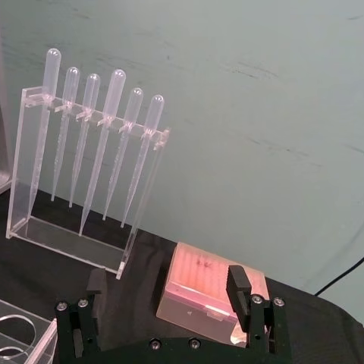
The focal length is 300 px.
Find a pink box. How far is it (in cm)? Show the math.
Position in the image: (206, 283)
Opposite edges: (198, 332), (223, 257)
Span in pixels = √((223 − 198)² + (332 − 257)²) = 79 px
Actual span ≈ 9.1 cm
Distance = focal length × actual span ÷ span in pixels = 300 × 9.1 ÷ 79 = 34.6 cm
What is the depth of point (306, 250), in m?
0.75
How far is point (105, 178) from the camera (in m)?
0.82
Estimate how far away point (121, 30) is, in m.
0.65
